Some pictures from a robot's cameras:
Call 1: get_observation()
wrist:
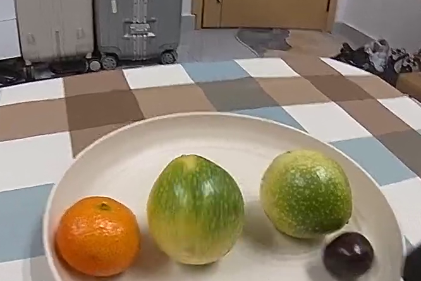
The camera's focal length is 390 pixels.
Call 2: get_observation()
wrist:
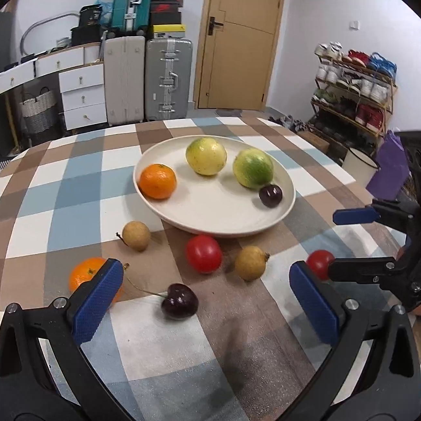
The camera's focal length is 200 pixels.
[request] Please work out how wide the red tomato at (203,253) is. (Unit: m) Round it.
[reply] 0.03 meters wide.
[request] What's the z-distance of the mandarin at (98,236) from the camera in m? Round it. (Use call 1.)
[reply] Around 0.20 meters.
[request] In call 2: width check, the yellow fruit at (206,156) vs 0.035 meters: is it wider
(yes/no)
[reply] yes
